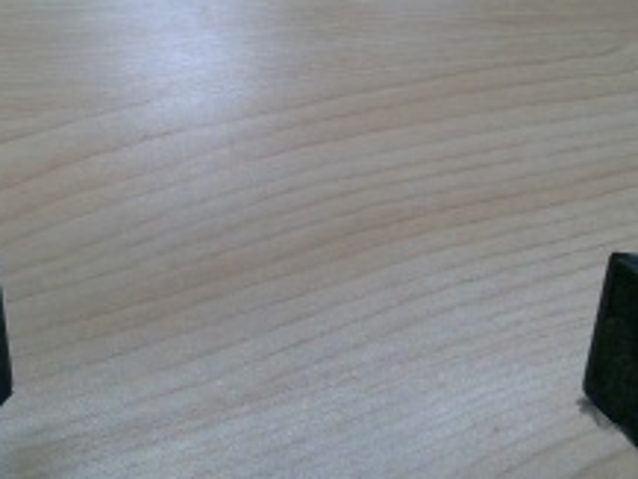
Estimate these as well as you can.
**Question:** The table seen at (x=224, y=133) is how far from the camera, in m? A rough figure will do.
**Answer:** 0.16 meters.

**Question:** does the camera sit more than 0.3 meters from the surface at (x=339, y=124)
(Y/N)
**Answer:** N.

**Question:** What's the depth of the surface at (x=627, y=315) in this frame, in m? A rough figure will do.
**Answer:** 0.09 meters.

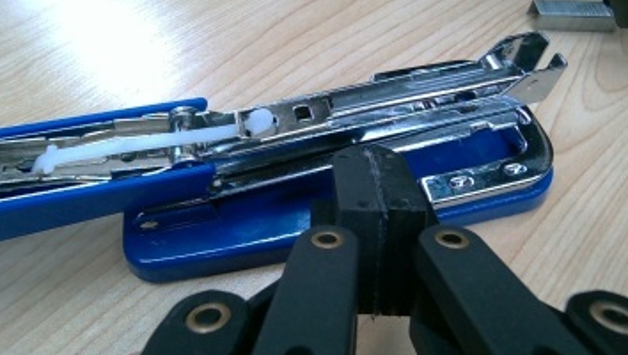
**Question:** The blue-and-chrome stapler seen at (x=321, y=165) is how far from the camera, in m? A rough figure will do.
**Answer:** 0.10 meters.

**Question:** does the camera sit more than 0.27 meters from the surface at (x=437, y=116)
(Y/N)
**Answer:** N.

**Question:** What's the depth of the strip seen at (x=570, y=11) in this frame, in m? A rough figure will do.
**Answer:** 0.17 meters.

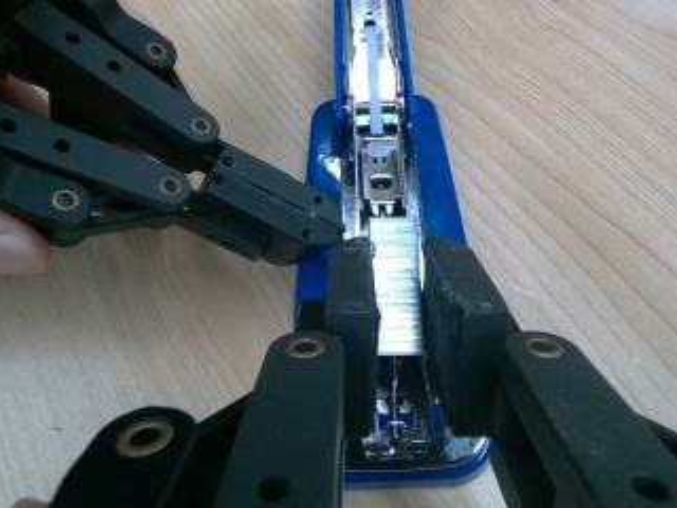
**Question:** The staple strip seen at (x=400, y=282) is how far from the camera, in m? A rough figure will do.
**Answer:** 0.10 meters.

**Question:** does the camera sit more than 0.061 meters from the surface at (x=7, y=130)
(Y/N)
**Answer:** Y.

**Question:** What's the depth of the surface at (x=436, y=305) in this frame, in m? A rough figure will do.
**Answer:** 0.08 meters.

